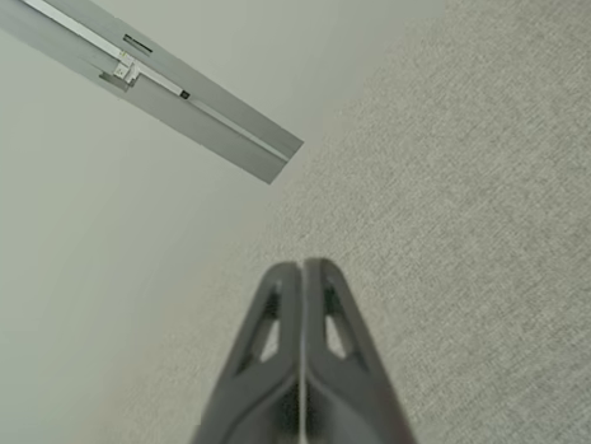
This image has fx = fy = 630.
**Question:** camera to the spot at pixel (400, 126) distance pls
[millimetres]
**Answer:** approximately 364 millimetres

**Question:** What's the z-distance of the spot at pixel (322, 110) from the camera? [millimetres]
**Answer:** approximately 799 millimetres

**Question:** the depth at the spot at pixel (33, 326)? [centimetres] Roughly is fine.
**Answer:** approximately 95 centimetres

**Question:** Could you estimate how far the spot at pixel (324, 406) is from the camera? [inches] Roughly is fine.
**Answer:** approximately 3 inches

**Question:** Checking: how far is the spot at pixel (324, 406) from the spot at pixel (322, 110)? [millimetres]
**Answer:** approximately 739 millimetres

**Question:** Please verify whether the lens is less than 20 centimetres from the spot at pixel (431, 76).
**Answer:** no

